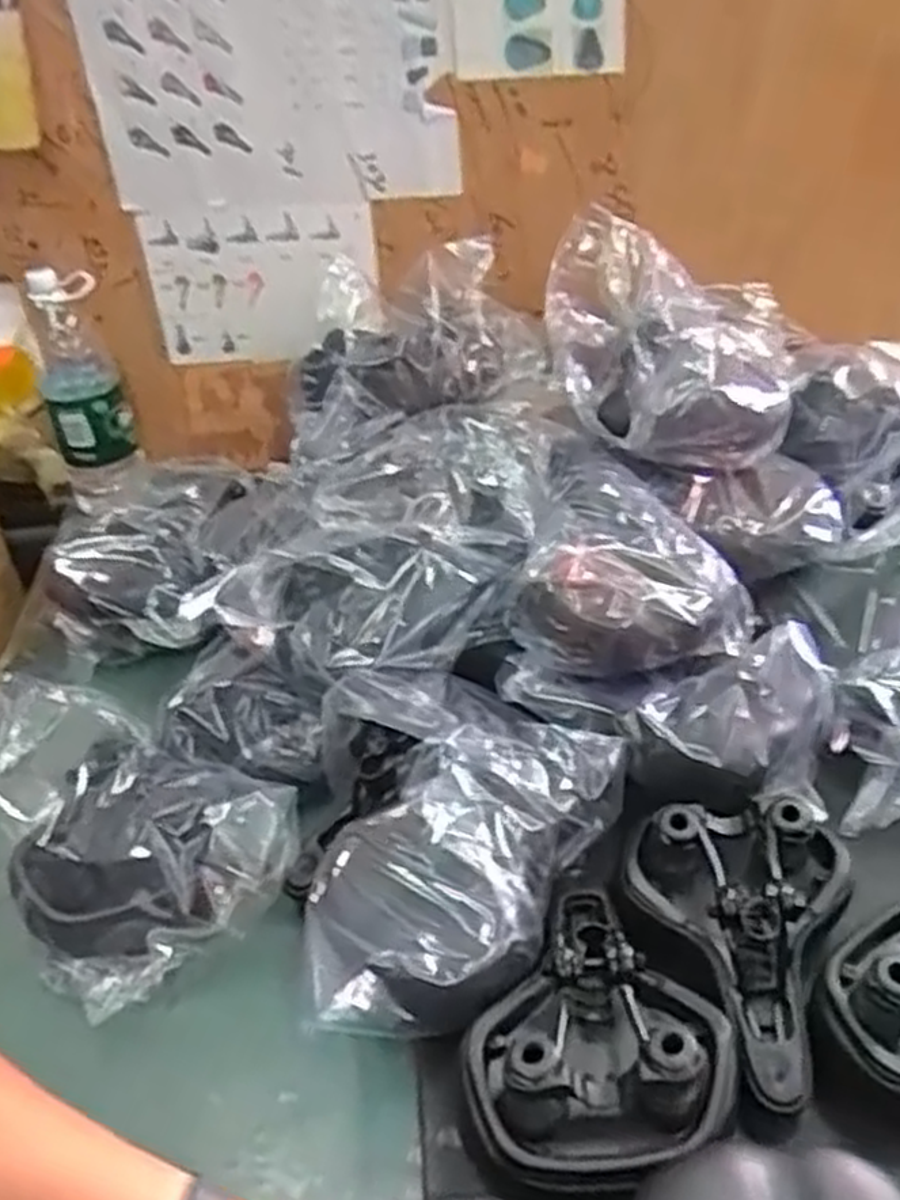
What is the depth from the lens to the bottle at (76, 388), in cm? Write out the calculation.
Opposite edges: (46, 267), (113, 494)
True size across the view ≈ 30.8 cm
Size in the image = √((113 − 46)² + (494 − 267)²) = 237 px
Focal length ≈ 1000 px
Distance = focal length × true size / size in the image = 1000 × 30.8 / 237 = 130.0 cm
